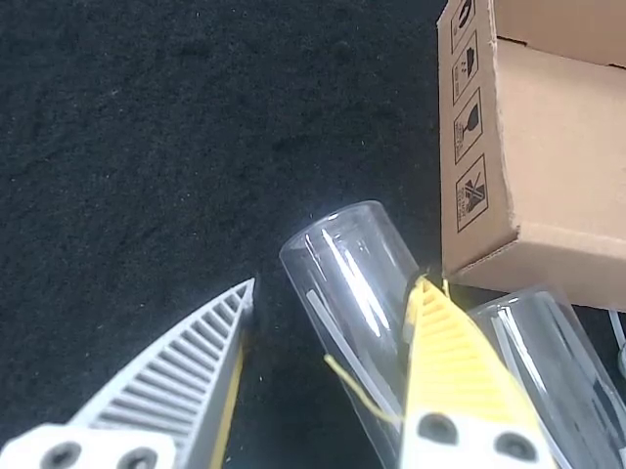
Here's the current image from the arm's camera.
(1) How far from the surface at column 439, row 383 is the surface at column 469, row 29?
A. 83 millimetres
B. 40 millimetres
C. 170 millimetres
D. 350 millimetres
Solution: C
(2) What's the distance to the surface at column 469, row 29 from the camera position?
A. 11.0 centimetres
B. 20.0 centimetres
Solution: B
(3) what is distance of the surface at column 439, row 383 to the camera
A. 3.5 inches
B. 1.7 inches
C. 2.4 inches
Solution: A
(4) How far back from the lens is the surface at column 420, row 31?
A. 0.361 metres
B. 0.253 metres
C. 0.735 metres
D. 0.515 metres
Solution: B
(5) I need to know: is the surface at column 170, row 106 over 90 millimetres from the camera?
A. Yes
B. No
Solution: A
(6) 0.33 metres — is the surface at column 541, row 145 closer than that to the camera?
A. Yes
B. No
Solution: A
